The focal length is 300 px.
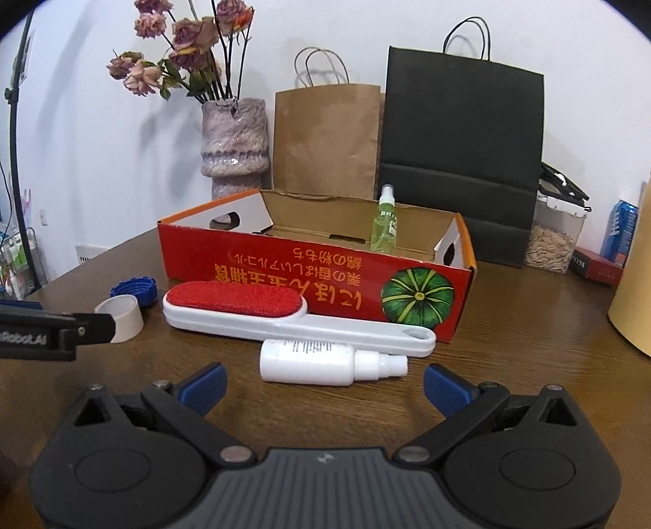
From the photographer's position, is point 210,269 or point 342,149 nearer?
point 210,269

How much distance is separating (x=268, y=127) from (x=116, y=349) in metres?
0.521

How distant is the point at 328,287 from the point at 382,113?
36.9 cm

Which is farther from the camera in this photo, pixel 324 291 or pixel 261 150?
pixel 261 150

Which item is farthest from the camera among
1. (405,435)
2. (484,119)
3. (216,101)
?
(216,101)

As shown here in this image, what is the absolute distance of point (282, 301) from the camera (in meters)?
0.245

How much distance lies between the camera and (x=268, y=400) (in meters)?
0.187

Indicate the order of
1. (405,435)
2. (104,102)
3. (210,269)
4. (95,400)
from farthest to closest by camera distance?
1. (104,102)
2. (210,269)
3. (405,435)
4. (95,400)

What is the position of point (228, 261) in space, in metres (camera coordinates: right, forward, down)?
(-0.097, 0.286, -0.032)

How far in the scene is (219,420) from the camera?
168 mm

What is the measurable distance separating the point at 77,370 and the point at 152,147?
0.705 m

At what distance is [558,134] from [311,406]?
62.1 cm

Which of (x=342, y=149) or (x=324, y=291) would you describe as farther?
(x=342, y=149)

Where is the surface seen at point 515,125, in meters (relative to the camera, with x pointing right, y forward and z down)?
(0.280, 0.333, -0.250)

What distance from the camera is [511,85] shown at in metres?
0.307

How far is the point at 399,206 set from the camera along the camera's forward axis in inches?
16.66

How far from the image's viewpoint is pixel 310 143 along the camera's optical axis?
0.488 m

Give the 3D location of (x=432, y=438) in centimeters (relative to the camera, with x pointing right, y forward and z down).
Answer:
(2.5, 6.2, 3.3)

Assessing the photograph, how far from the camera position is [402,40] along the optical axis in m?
0.398

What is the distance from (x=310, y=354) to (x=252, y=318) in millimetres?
64

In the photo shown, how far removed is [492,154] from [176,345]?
47.0 cm

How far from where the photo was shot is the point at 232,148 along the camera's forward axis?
470 mm

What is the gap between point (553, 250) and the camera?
1.311ft
